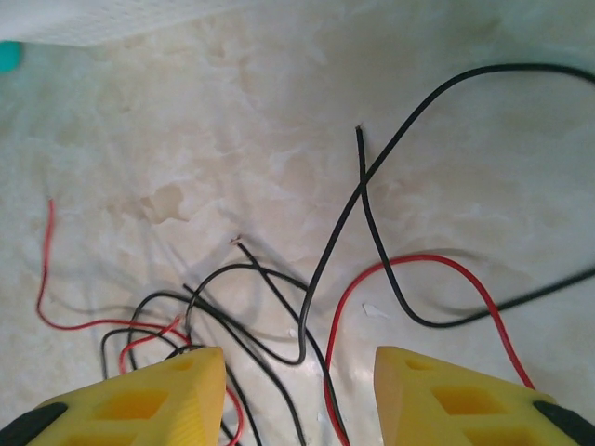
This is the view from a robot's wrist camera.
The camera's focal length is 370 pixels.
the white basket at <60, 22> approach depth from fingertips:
10.1cm
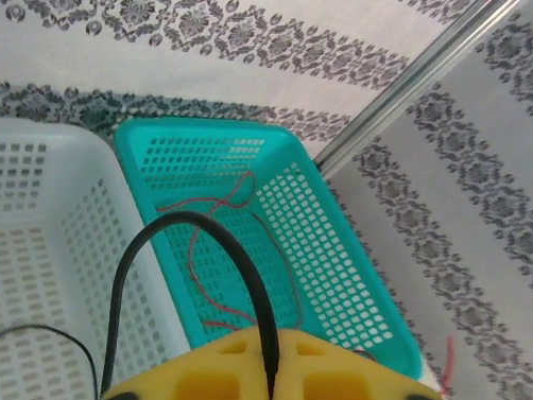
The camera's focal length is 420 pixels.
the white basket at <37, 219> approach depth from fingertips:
28.4cm
